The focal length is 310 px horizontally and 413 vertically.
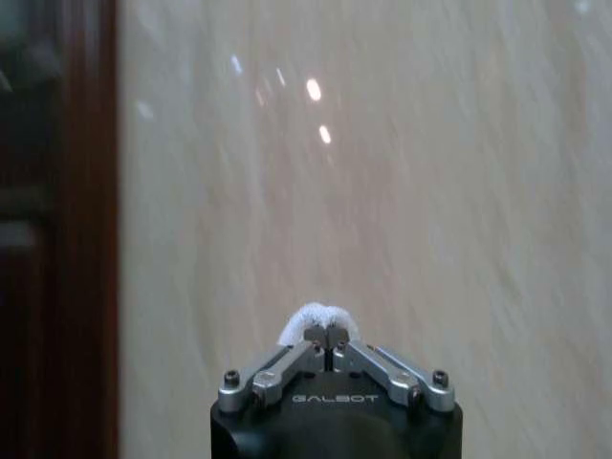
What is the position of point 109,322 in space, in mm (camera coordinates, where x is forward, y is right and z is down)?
(301, -196, 65)

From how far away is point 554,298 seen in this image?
0.231m

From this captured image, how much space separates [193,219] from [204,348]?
90mm

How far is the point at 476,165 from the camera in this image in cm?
24.8

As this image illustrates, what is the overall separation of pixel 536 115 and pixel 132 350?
383mm

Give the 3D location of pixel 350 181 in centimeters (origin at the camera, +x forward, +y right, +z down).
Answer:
(26.8, 3.5, -3.4)

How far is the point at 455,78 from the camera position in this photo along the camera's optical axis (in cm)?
25.4

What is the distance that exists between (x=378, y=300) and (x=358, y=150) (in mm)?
97

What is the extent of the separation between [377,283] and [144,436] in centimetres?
24.0

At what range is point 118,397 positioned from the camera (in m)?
0.295

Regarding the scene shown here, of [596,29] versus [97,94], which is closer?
[596,29]

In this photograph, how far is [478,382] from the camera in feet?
0.778

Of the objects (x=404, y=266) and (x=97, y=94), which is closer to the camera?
(x=404, y=266)

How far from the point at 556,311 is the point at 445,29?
0.188 meters

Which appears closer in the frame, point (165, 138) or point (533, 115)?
point (533, 115)

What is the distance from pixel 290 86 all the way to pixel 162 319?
203mm

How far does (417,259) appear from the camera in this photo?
0.254 meters

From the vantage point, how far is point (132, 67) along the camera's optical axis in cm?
31.1

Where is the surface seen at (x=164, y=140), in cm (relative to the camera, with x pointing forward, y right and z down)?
(30.3, -14.2, -6.9)

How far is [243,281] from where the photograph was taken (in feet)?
0.913

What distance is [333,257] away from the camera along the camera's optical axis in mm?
266
